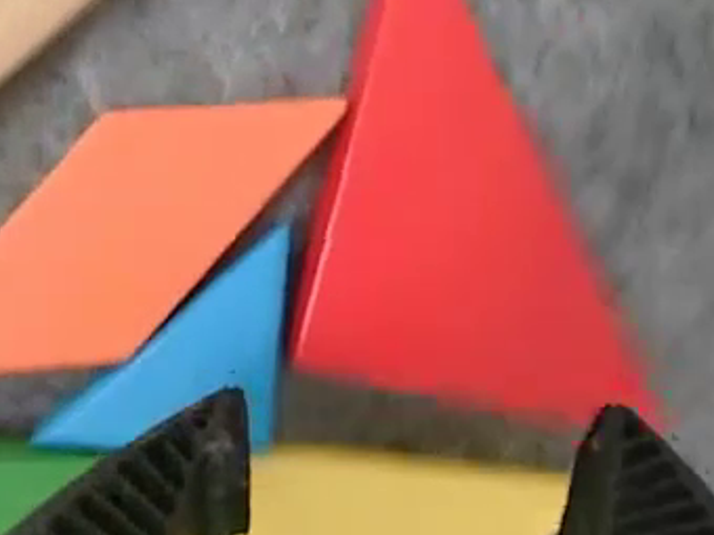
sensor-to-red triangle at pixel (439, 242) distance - 149 mm
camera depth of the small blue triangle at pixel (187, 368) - 139 mm
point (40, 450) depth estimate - 137 mm
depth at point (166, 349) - 138 mm
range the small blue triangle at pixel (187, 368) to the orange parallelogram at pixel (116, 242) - 21 mm
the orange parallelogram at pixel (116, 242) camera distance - 134 mm
